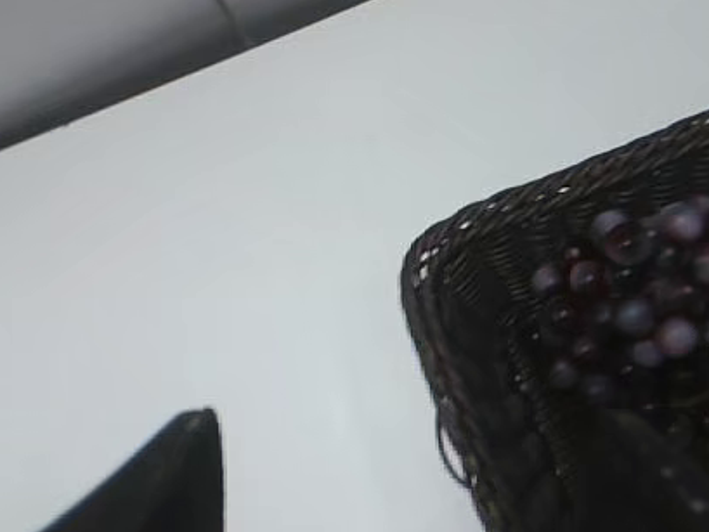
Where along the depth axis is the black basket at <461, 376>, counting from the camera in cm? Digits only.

34.9

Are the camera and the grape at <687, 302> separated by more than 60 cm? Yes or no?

No

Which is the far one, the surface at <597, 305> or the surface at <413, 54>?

surface at <413, 54>

